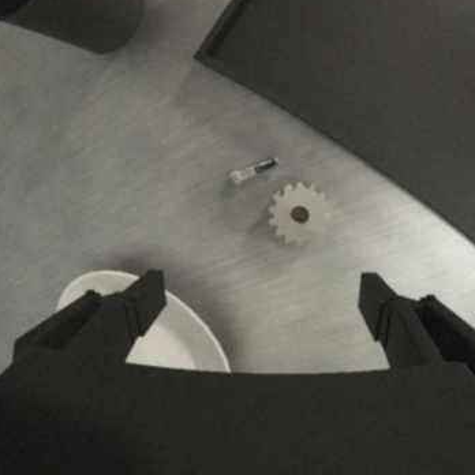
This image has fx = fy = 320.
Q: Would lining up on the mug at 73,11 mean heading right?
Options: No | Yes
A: No
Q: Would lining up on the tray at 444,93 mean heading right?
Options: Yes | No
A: Yes
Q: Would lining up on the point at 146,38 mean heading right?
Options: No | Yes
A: No
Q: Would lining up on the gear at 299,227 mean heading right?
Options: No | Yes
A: Yes
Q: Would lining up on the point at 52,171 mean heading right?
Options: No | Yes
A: No
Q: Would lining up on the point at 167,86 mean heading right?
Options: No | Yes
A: No
